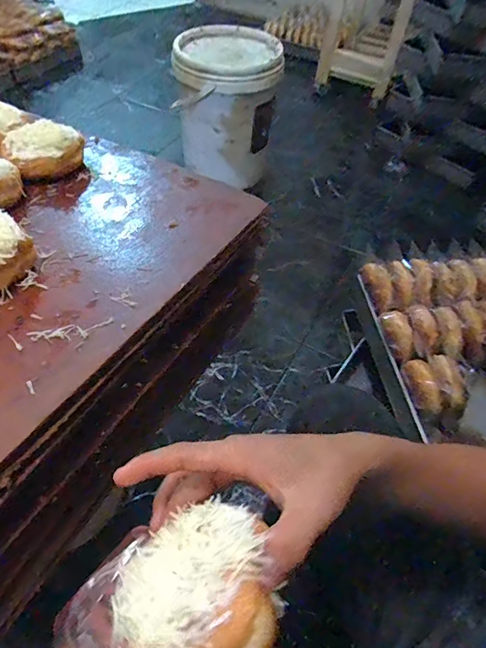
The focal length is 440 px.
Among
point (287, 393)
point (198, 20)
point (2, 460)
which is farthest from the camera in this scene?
point (198, 20)

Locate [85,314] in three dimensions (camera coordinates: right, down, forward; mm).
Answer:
(-138, -8, 378)

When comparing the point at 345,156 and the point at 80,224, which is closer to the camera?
the point at 80,224

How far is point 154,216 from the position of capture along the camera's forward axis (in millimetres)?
483

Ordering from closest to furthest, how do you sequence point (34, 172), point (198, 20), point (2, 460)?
1. point (2, 460)
2. point (34, 172)
3. point (198, 20)

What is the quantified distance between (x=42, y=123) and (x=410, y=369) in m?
0.571

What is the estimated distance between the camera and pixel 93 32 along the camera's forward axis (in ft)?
6.941

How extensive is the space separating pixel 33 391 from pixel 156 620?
19.7 cm

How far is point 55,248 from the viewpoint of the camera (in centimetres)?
43.9

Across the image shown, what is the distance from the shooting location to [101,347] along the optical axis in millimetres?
356

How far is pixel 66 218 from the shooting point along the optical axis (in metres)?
0.475

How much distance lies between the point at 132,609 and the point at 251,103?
1.305m

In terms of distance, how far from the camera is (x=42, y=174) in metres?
0.505

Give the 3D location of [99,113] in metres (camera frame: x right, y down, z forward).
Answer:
(-0.597, -0.865, 1.861)

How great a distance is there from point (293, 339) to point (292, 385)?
111 mm

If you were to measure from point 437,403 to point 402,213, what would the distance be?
0.836m

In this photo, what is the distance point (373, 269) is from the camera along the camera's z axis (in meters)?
0.732

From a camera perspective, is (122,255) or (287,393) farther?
(287,393)

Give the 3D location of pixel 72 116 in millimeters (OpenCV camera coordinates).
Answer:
(-715, -863, 1870)

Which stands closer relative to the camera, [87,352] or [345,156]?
[87,352]

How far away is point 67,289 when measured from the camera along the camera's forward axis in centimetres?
40.0

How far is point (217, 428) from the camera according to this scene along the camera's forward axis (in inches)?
36.11

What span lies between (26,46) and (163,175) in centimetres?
180.6
